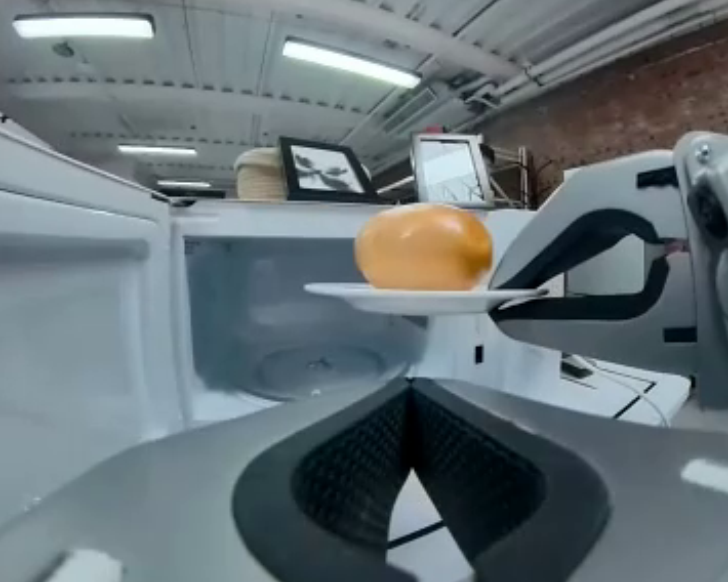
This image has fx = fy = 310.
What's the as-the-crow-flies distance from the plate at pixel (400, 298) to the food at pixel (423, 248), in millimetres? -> 36
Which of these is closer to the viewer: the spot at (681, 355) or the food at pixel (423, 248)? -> spot at (681, 355)
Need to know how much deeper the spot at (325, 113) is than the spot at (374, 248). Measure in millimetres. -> 3277
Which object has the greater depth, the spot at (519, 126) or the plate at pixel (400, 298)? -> spot at (519, 126)
